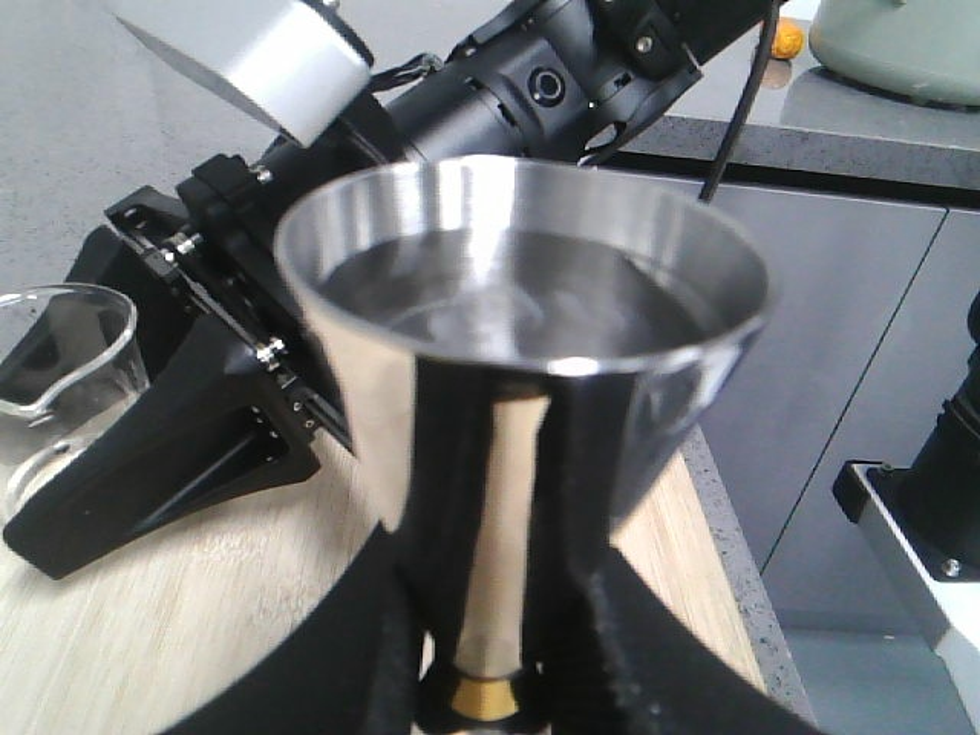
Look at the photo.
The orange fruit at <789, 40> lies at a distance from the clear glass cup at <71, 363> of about 95.0 cm.
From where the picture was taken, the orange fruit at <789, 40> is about 94.1 cm away.
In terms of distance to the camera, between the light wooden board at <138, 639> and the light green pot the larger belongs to the light green pot.
